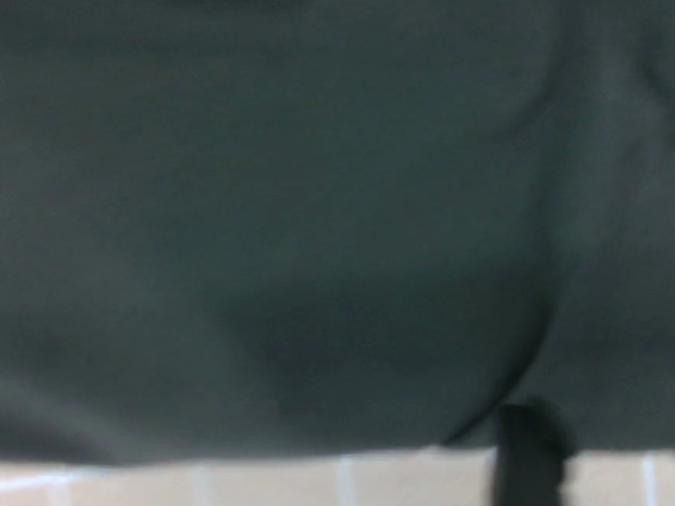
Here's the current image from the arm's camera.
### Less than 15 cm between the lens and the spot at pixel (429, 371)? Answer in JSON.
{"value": false}

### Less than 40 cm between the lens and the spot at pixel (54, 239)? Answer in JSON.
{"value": true}

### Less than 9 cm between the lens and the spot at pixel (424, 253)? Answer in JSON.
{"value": false}

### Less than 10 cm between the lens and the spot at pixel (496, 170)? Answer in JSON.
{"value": false}

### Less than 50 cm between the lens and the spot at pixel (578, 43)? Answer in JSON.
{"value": true}

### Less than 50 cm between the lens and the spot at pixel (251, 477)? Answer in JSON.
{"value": true}

